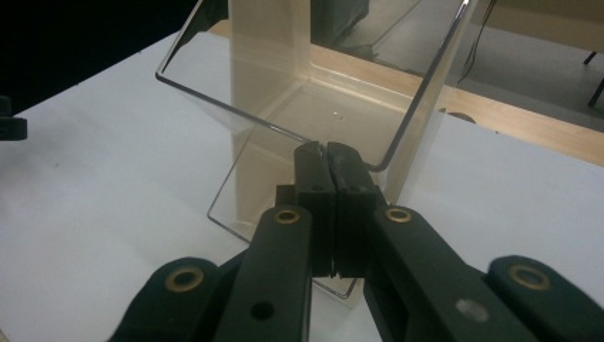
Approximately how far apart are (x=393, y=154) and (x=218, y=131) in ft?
1.176

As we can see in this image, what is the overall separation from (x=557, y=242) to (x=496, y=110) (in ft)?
0.778

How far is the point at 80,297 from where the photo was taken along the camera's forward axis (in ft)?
0.923

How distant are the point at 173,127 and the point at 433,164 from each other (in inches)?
13.82

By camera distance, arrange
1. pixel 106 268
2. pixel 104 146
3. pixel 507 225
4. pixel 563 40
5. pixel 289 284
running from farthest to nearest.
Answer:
pixel 563 40, pixel 104 146, pixel 507 225, pixel 106 268, pixel 289 284

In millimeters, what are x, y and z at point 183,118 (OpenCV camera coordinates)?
(-169, -76, 444)

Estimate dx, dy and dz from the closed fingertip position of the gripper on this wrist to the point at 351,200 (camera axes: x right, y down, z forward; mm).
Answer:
(5, 0, -26)

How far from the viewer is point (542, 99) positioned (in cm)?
160.1

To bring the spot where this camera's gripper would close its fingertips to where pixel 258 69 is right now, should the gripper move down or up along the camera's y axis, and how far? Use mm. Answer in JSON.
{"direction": "up", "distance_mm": 86}

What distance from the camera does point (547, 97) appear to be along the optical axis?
5.272 ft

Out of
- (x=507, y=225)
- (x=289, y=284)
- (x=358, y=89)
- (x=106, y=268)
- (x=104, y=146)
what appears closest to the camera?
(x=289, y=284)

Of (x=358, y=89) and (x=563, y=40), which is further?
(x=563, y=40)

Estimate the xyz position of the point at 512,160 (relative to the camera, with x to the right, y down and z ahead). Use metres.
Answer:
(0.265, -0.015, 0.385)

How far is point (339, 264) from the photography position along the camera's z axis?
8.8cm

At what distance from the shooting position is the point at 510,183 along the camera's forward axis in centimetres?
36.2

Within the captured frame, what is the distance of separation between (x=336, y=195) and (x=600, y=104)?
2153 mm

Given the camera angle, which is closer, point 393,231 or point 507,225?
point 393,231

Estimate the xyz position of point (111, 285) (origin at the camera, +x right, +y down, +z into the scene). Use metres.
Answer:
(-0.178, 0.107, 0.289)

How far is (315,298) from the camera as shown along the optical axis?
28.1 centimetres

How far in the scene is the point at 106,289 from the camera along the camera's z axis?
28.6 cm

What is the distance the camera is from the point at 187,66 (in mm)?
185

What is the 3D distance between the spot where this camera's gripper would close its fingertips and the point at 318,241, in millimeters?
27

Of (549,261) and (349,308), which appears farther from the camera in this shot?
(549,261)

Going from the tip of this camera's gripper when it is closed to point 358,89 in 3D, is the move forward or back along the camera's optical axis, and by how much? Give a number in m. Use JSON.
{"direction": "forward", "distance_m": 0.150}

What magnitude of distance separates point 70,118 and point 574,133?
2.397 ft

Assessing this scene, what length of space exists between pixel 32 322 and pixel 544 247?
48.6cm

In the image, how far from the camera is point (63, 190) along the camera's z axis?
1.183 feet
